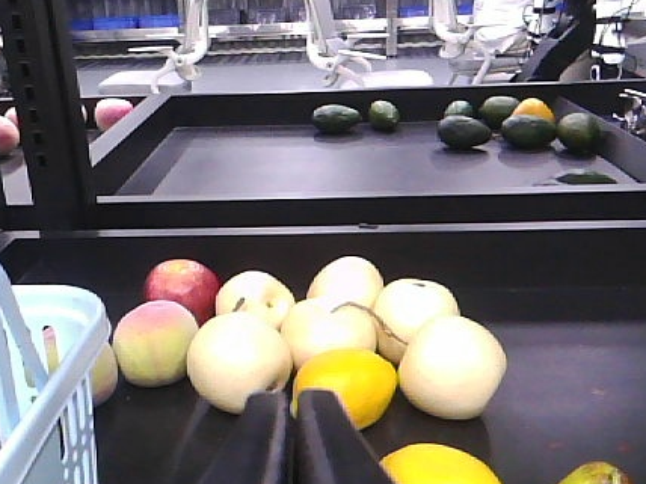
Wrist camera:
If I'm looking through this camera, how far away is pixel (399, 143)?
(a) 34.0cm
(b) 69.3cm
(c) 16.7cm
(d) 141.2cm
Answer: d
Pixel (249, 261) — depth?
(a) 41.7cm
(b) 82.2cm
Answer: b
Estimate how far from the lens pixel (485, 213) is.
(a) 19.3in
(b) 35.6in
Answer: b
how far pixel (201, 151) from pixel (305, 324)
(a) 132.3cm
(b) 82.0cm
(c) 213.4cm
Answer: b
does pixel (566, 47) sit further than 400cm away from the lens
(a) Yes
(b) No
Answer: b
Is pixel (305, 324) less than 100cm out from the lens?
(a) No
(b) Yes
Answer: b
